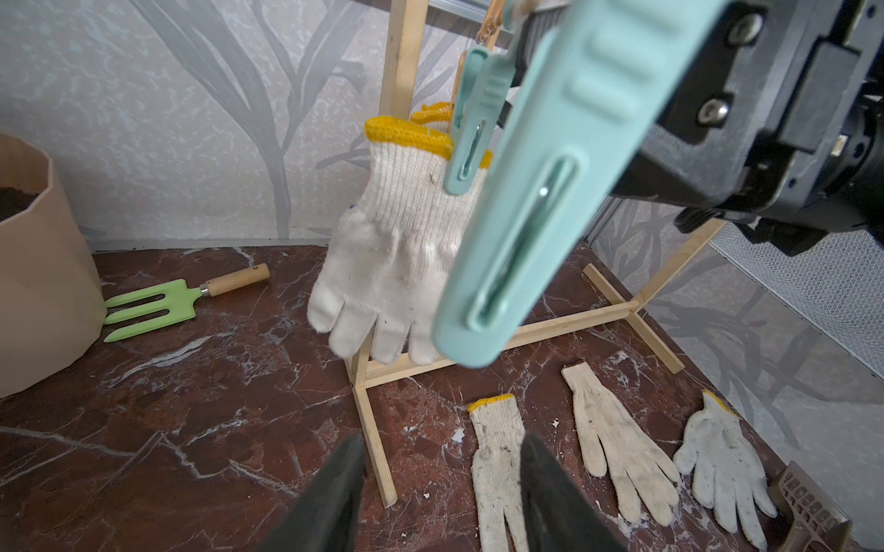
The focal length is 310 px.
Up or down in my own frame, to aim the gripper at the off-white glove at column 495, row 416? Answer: down
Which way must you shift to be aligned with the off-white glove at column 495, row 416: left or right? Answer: right
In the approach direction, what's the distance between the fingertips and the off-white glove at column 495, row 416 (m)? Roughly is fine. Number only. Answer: 0.24
